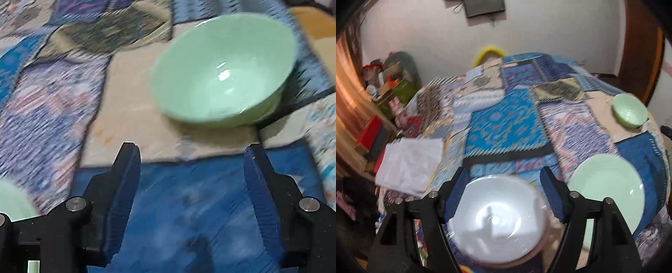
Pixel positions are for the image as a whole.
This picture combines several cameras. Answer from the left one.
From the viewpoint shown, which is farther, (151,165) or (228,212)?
(151,165)

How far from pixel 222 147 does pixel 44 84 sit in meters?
0.263

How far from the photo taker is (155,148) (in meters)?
0.263

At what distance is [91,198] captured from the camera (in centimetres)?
8.7

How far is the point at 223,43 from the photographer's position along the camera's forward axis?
0.981 ft

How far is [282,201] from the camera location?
8.1cm

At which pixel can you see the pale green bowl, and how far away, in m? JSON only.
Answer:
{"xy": [225, 72], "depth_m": 0.306}

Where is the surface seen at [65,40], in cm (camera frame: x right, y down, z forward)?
(-18.8, -16.5, 45.9)

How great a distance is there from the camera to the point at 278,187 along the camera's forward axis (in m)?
0.087

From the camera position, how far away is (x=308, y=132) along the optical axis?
21.9 cm

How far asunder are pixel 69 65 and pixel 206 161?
0.257 metres

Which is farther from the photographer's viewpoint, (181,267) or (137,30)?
(137,30)

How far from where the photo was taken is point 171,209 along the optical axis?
22.1 centimetres

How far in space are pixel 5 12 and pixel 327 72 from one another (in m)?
1.050

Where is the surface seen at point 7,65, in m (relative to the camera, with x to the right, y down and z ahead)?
(-0.304, -0.117, 0.449)

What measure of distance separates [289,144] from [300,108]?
3.7 centimetres

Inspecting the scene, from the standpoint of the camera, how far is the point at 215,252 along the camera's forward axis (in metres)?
0.189

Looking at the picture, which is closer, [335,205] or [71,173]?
[335,205]
